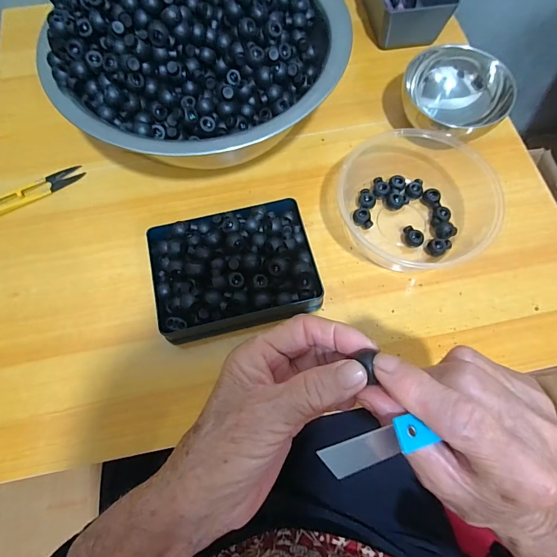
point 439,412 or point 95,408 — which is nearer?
point 439,412

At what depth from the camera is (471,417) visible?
15.9cm

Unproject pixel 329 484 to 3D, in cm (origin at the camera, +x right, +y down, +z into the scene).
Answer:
(5.1, 20.6, 36.9)

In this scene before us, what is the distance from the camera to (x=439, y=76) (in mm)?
394

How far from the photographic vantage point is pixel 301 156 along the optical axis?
16.26 inches

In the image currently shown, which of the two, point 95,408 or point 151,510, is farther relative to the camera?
point 95,408

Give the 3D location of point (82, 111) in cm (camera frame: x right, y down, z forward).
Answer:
(-17.2, -14.6, 32.3)

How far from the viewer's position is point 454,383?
17.4 centimetres

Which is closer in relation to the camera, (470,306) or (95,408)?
(95,408)

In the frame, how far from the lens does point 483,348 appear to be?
1.100ft

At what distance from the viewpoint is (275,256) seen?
0.324 metres

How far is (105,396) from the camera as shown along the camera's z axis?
31.8 centimetres

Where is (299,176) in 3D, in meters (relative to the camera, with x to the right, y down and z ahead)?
(0.023, -0.112, 0.404)

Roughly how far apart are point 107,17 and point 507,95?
0.387 m

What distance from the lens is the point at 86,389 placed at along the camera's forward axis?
321 millimetres

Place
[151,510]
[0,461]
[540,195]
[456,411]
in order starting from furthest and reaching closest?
[540,195] > [0,461] > [151,510] > [456,411]

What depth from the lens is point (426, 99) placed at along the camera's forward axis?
424 mm

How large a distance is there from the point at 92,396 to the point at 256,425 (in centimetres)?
20.8

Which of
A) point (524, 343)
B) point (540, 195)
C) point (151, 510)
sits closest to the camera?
point (151, 510)

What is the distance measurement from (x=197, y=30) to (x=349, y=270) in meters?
0.258

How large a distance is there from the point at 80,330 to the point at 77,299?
0.106 ft

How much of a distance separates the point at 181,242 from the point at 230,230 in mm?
45

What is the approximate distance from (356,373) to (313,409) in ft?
0.098
